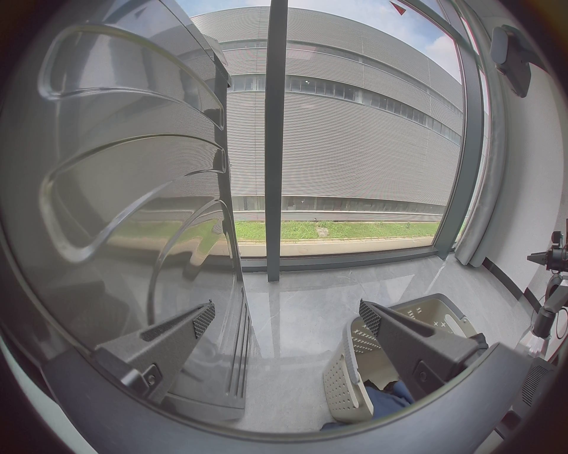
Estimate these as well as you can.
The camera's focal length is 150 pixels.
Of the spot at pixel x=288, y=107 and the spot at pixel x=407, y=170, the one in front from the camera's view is the spot at pixel x=288, y=107.
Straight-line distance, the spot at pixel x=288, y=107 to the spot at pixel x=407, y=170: 31.1 inches.
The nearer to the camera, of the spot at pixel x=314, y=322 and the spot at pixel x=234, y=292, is the spot at pixel x=234, y=292.
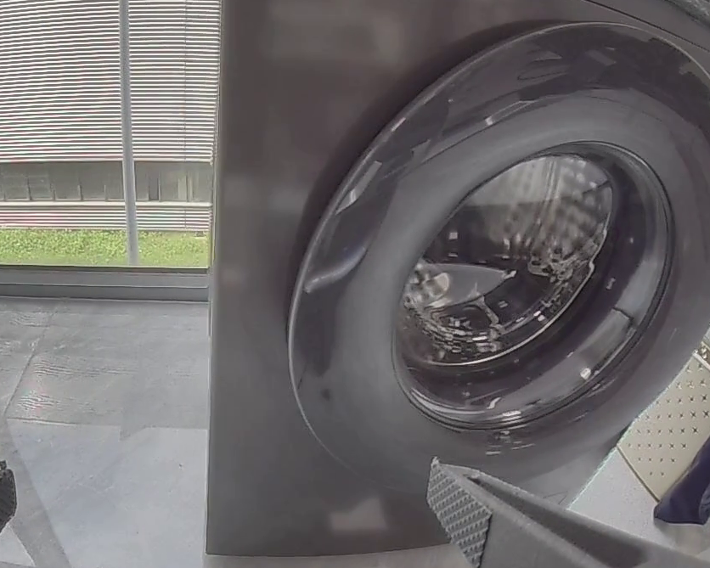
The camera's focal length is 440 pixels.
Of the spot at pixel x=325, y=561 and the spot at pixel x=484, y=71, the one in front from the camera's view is the spot at pixel x=484, y=71.
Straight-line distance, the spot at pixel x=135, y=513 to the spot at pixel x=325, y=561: 11.7 inches.
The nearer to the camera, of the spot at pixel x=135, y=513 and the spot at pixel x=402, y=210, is the spot at pixel x=402, y=210.
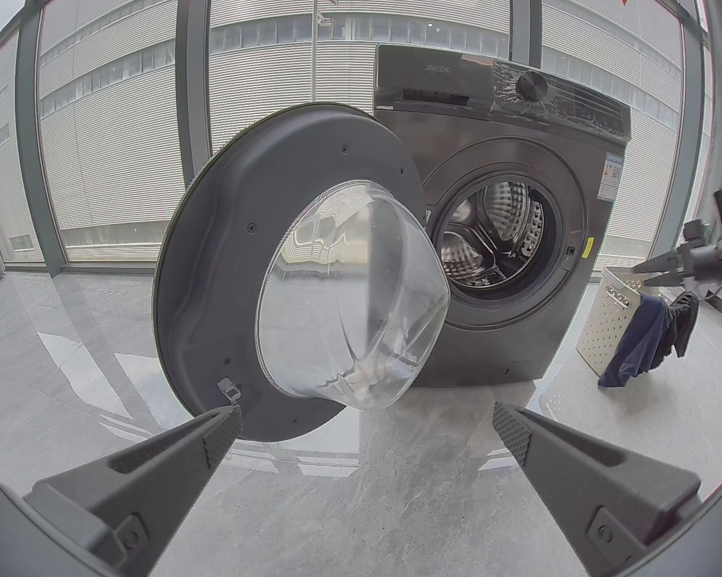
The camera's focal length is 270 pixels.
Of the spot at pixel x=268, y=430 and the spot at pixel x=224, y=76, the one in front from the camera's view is the spot at pixel x=268, y=430.
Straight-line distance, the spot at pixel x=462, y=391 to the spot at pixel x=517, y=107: 29.4 inches.
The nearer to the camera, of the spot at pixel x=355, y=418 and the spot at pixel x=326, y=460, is the spot at pixel x=326, y=460.
